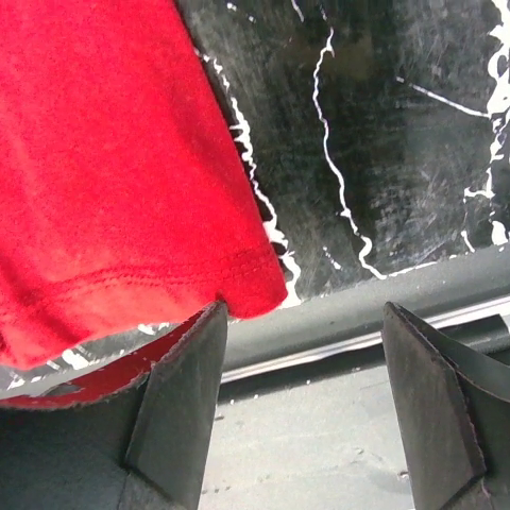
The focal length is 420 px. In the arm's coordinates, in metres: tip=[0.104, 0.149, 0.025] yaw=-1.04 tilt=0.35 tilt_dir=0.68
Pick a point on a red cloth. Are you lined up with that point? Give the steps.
Red cloth: at (111, 215)
Where the gripper would land: (306, 284)
Offset right in the image ≈ -0.067 m
Offset up in the image ≈ 0.034 m
Image right, in the arm's axes = (cos(yaw), sin(yaw)) = (cos(-1.04), sin(-1.04)) = (0.506, -0.862)
Image up, in the arm's axes = (-sin(yaw), cos(yaw)) = (0.862, 0.506)
Move = offset right × image right + offset up × image up = -0.067 × (0.506, -0.862) + 0.034 × (0.862, 0.506) = (-0.005, 0.075) m
Target = tip + move = (0.104, 0.149) + (-0.005, 0.075) = (0.099, 0.224) m
Distance to move = √((-0.005)² + 0.075²) = 0.075 m
Lined up (within 0.02 m)? 0.075 ≥ 0.02, so no
